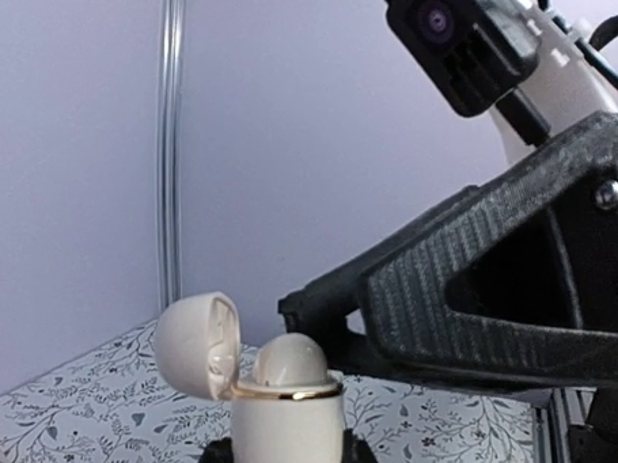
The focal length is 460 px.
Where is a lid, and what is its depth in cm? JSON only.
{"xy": [197, 336], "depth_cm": 8.2}
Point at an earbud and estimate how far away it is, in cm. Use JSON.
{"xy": [287, 408], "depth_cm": 7.5}
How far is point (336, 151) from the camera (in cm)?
73.1
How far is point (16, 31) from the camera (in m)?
0.53
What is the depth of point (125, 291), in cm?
81.4
